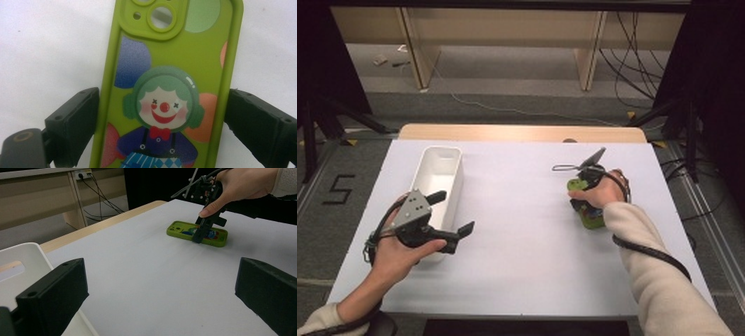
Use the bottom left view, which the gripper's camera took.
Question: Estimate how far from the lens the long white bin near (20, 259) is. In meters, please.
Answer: 0.224

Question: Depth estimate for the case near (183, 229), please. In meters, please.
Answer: 0.425

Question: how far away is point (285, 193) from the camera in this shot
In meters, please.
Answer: 0.267

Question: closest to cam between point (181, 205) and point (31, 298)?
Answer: point (31, 298)

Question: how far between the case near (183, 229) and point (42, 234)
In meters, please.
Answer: 2.000

